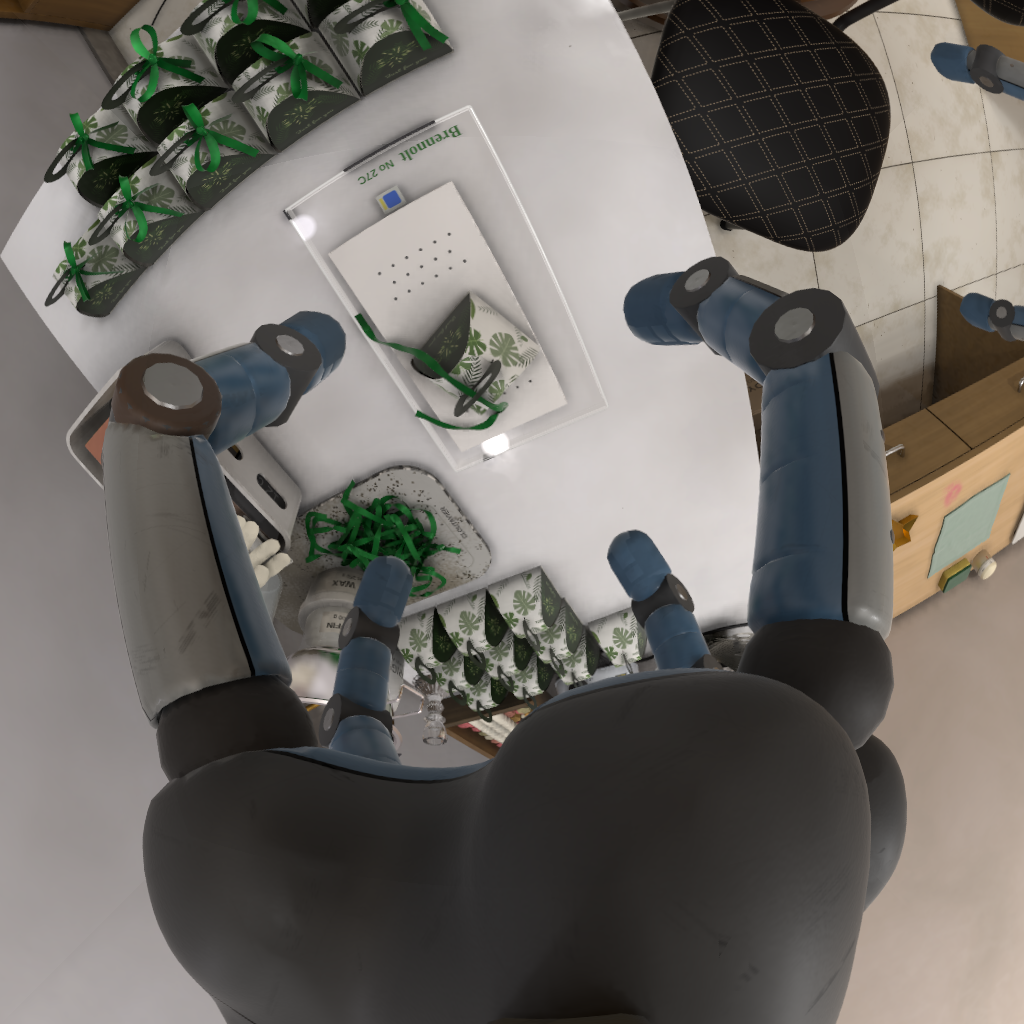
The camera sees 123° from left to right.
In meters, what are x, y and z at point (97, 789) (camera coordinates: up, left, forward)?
(-0.260, 0.388, 0.272)

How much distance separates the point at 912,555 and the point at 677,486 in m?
0.78

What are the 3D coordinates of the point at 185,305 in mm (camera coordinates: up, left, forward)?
(170, 269, 304)

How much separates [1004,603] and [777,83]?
1.34m

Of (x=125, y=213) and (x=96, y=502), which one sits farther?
(x=96, y=502)

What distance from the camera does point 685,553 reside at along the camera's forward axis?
54.4 cm

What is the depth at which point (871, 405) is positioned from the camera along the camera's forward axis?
0.201 ft

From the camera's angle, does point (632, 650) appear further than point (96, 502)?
Yes

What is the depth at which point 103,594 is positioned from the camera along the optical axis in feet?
1.23

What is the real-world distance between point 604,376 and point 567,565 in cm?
23.1

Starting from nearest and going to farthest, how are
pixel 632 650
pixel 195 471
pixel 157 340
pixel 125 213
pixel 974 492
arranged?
pixel 195 471 → pixel 125 213 → pixel 157 340 → pixel 632 650 → pixel 974 492

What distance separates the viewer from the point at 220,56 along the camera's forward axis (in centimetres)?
16.1

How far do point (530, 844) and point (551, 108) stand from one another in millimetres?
371

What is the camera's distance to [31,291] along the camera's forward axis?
0.824 ft

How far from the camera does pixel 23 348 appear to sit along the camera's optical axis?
1.055 ft

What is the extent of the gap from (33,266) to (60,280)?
0.14 m

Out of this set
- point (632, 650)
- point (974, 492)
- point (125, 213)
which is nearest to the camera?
point (125, 213)

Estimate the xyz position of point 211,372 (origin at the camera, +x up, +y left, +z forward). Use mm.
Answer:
(28, 60, 80)

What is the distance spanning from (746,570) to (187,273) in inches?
27.34

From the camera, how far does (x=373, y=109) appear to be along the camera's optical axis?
234 mm

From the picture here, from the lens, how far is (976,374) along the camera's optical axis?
0.95 meters

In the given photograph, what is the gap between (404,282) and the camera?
11.78 inches

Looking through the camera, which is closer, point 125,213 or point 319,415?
point 125,213
